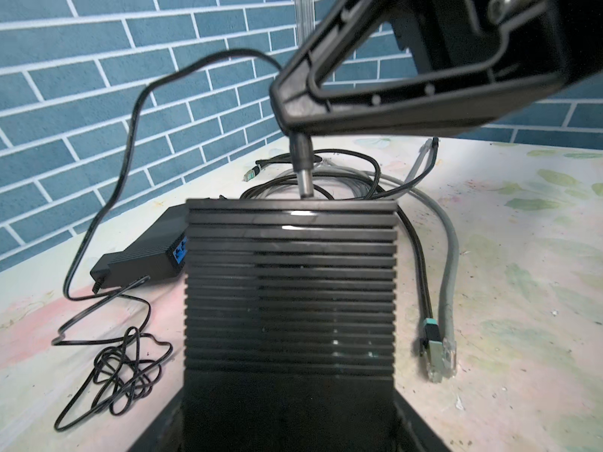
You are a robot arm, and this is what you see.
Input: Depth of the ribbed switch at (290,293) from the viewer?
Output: approximately 75 millimetres
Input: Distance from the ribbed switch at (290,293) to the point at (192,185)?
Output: approximately 489 millimetres
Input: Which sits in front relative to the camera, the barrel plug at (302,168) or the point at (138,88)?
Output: the barrel plug at (302,168)
